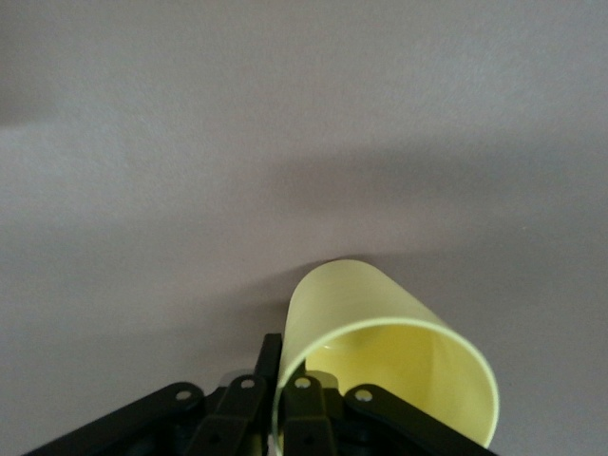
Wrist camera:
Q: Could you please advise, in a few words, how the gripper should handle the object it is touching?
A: Grip gently, avoid squeezing hard
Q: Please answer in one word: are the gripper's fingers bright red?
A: No
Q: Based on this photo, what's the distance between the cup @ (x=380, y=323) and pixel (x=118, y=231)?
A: 14.3 centimetres
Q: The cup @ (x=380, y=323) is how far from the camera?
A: 12.0 centimetres
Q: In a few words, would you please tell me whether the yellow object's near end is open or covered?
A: It is open
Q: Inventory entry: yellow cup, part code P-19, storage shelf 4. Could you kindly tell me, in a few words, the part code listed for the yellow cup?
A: Part code P-19
